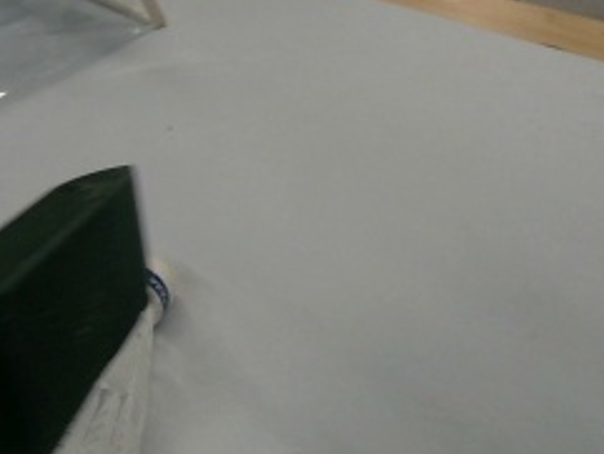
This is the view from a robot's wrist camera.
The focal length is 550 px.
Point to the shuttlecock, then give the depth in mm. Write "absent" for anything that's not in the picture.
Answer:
(114, 415), 202 mm
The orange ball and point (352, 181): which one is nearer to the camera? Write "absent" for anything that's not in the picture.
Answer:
absent
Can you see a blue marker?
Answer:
no
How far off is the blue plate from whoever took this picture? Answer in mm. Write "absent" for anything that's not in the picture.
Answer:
absent
